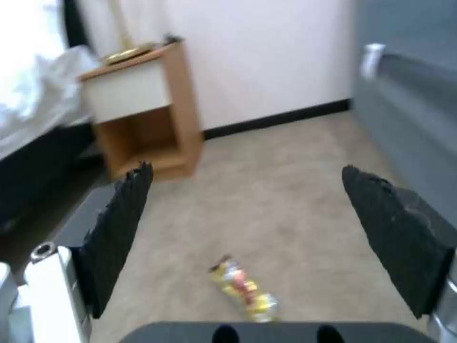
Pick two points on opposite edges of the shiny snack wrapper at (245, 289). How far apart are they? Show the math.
Actual span ≈ 6.2 cm
Opposite edges: (237, 299), (254, 281)
Span in pixels = sqrt((254 - 237)^2 + (299 - 281)^2) = 25 px
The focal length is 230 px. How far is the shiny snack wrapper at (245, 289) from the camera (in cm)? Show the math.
Depth = focal length * actual span / span in pixels = 230 * 6.2 / 25 = 57.0 cm
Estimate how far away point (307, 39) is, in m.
1.145
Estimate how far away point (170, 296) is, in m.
0.663
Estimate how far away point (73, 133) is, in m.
1.035
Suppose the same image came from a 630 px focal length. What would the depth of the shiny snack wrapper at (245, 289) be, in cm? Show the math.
Depth = focal length * actual span / span in pixels = 630 * 6.2 / 25 = 156.2 cm
